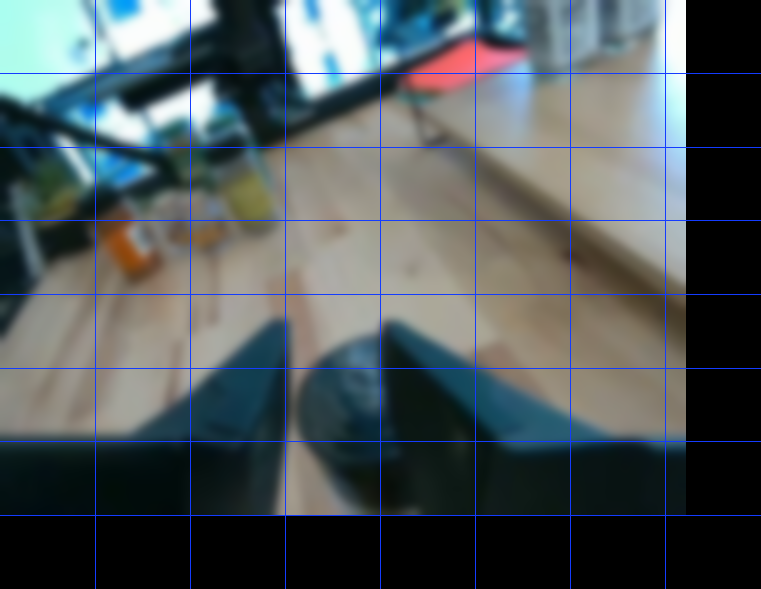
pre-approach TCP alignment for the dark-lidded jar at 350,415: right: 0.4 cm / down: 2.5 cm
